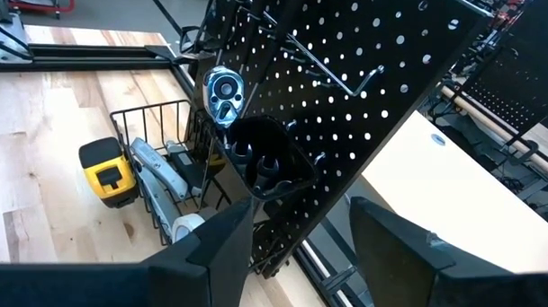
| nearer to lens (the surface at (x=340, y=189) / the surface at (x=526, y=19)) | surface at (x=340, y=189) |
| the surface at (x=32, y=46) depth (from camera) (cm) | 60.8 |
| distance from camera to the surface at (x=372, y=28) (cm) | 21.3 |
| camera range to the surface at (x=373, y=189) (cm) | 95.9 |
